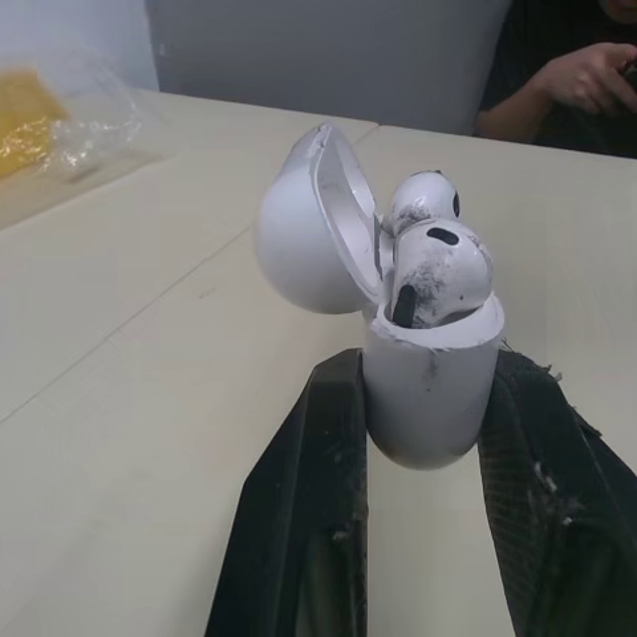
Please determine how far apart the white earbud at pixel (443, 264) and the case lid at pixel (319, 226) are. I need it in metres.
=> 0.017 m
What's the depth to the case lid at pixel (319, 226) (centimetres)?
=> 6.8 cm
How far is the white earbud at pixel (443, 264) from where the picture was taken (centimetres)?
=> 6.8 cm
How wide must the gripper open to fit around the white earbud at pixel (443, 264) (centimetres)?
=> 1.3 cm
